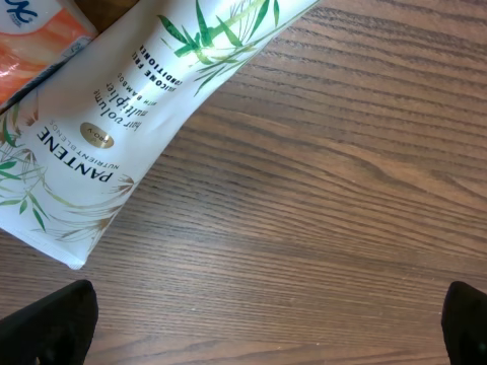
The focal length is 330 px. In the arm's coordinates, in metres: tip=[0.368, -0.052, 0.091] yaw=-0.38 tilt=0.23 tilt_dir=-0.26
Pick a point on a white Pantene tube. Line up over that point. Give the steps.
White Pantene tube: pixel (46, 172)
Where the gripper would land: (224, 170)
Gap right in the image ≈ -0.076 m
Gap up in the image ≈ 0.019 m
Image right, in the arm's axes = (cos(yaw), sin(yaw)) = (cos(-0.38), sin(-0.38)) = (0.929, -0.371)
Image up, in the arm's axes = (-sin(yaw), cos(yaw)) = (0.371, 0.929)
Move = gap right × image right + gap up × image up = -0.076 × (0.929, -0.371) + 0.019 × (0.371, 0.929) = (-0.064, 0.046) m
Target = tip + move = (0.368, -0.052) + (-0.064, 0.046) = (0.304, -0.006) m
Length of the move = √((-0.064)² + 0.046²) = 0.079 m
Already lined up (within 0.02 m)? 0.079 ≥ 0.02, so no
